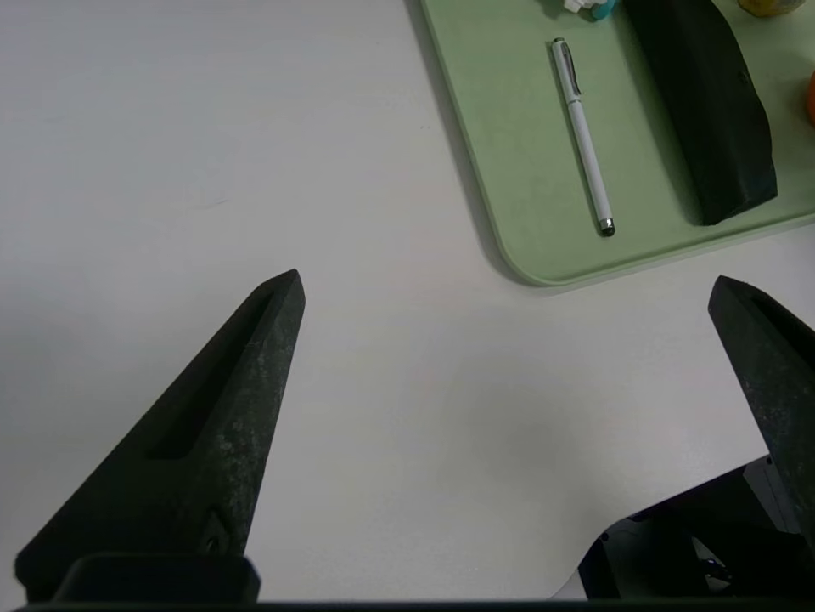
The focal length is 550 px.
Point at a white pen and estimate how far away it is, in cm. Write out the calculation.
Location: (564, 62)
Edge pixels: (557, 38), (610, 236)
Size in pixels = sqrt((610 - 557)^2 + (236 - 38)^2) = 205 px
Real size ≈ 14.0 cm
Distance from the camera = focal length * real size / size in pixels = 550 * 14.0 / 205 = 37.6 cm
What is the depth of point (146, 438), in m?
0.076
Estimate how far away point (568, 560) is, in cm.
30.8
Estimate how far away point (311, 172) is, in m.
0.311
